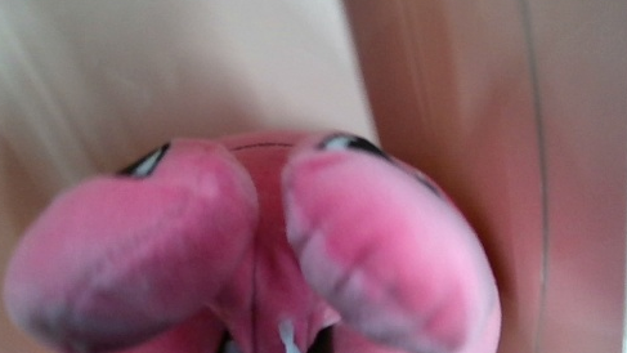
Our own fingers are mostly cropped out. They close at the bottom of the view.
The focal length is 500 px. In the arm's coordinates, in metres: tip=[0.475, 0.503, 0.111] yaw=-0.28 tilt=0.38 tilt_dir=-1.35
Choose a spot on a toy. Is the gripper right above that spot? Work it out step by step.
Toy: at (268, 237)
Going straight down, the gripper lands at: (252, 192)
Offset right in the picture ≈ -0.002 m
Offset up in the picture ≈ 0.043 m (as if seen from straight overhead; perspective puts the point's pixel below the landing spot)
Picture right, in the arm's axes = (cos(yaw), sin(yaw)) = (cos(-0.28), sin(-0.28)) = (0.961, -0.276)
Picture up, in the arm's axes = (-sin(yaw), cos(yaw)) = (0.276, 0.961)
Move = offset right × picture right + offset up × picture up = -0.002 × (0.961, -0.276) + 0.043 × (0.276, 0.961) = (0.010, 0.042) m
Goal = tip + move = (0.475, 0.503) + (0.010, 0.042) = (0.485, 0.545) m
Distance to move = √(0.010² + 0.042²) = 0.043 m
Lined up (within 0.02 m)? 0.043 ≥ 0.02, so no
